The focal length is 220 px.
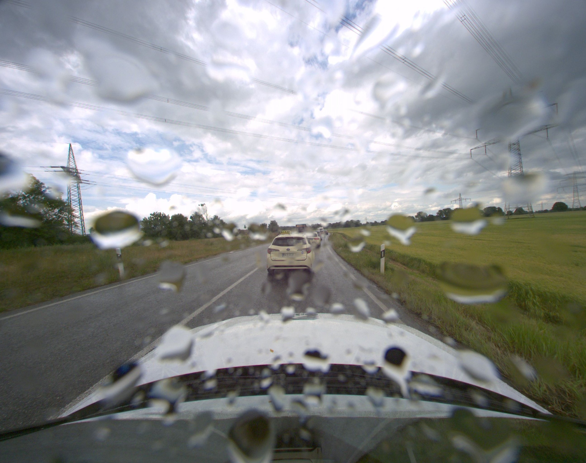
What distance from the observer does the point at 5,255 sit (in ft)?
65.4

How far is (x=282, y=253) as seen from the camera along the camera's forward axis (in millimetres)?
7308

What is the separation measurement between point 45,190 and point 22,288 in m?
43.7

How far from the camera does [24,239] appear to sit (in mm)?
32841

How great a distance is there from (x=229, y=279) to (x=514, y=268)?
36.8 ft

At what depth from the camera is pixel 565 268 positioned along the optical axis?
8921 mm

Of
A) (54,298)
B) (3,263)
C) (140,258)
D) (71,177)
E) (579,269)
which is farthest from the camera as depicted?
(71,177)

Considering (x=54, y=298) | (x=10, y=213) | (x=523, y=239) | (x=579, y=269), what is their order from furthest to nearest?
(x=10, y=213) → (x=523, y=239) → (x=579, y=269) → (x=54, y=298)

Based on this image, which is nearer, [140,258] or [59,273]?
[59,273]

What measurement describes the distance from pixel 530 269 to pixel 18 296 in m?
17.4

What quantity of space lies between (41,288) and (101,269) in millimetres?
4445

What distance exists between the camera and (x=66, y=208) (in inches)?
1579

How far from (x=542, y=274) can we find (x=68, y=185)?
257 feet

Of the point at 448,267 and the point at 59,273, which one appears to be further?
the point at 59,273

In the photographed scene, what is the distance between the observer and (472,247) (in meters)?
17.1

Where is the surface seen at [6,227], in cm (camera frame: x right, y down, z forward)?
(-4233, -38, 3196)

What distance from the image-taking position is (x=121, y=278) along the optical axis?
7833 mm

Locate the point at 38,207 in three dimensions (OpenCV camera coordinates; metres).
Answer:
(-41.33, -3.51, 35.07)

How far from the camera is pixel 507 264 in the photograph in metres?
10.2

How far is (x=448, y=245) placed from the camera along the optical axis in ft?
62.8

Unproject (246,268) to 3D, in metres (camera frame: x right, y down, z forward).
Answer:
(-2.10, 1.58, 9.17)

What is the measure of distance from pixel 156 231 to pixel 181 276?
8600 cm

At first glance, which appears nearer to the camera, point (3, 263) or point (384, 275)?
point (384, 275)
